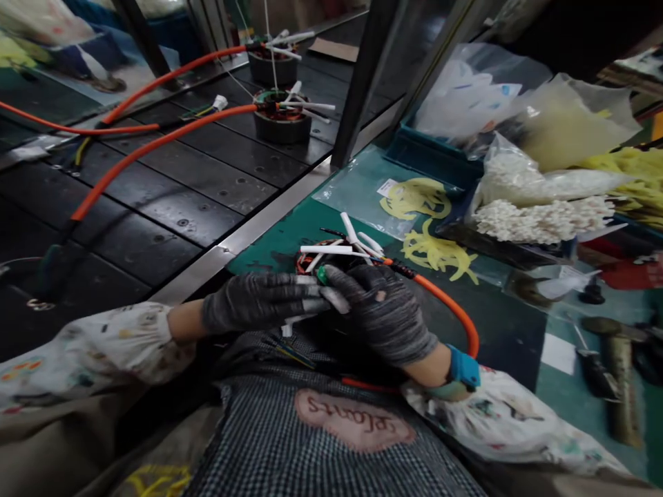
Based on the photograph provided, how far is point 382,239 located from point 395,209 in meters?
0.093

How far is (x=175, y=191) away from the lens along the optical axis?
37.5cm

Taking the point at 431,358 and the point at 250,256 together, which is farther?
the point at 250,256

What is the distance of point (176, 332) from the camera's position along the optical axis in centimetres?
22.4

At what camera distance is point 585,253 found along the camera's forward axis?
460 mm

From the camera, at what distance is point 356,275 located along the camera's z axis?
0.233m

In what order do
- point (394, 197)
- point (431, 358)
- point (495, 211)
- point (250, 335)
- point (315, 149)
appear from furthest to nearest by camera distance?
1. point (315, 149)
2. point (394, 197)
3. point (250, 335)
4. point (495, 211)
5. point (431, 358)

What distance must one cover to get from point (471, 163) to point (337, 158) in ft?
0.828

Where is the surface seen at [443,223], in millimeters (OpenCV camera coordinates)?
(213, -63, 437)

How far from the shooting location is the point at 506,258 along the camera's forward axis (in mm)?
424

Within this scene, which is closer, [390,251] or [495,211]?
[495,211]

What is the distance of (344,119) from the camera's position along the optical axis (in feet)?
1.145

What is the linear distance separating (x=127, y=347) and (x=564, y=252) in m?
0.622

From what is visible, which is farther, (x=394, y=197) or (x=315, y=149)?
(x=315, y=149)

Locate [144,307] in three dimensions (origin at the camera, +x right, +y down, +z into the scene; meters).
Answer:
(-0.223, 0.093, 0.240)

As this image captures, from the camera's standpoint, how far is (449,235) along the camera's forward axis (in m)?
0.417

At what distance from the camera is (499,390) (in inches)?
8.95

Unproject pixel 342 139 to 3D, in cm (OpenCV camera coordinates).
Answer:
(1.8, -25.4, 38.5)

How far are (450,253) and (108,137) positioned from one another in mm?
724

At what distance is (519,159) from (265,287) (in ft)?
1.252

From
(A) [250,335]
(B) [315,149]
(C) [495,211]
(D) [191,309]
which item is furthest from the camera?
(B) [315,149]

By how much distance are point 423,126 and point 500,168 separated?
195mm

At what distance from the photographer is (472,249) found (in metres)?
0.419
